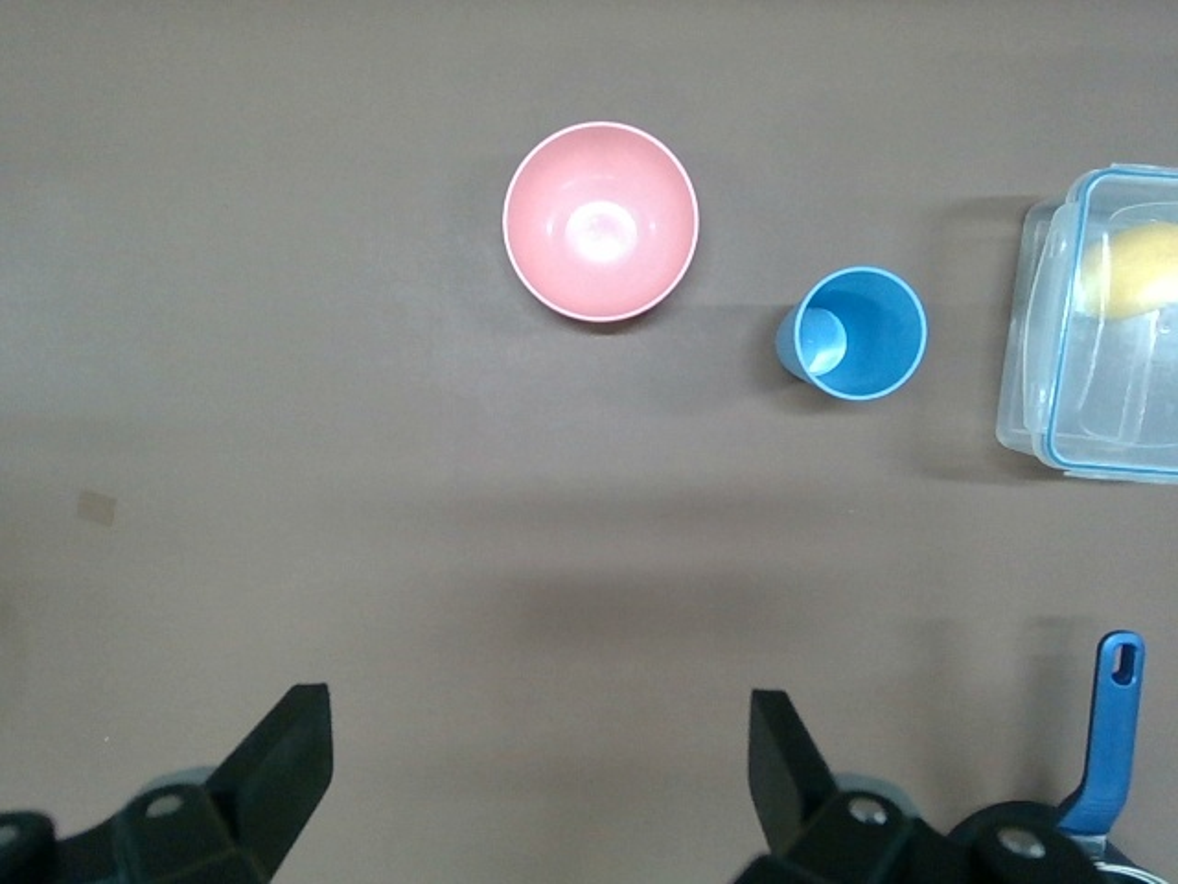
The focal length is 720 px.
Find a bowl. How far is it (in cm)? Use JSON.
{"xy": [599, 207], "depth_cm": 53.0}
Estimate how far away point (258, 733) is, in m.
0.13
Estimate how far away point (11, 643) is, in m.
0.58
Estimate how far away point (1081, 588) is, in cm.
56.9
